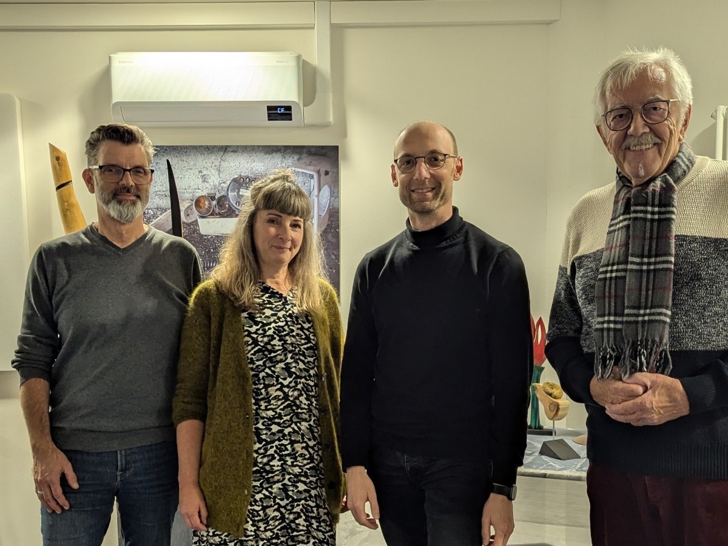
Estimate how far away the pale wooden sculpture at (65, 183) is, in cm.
231.6
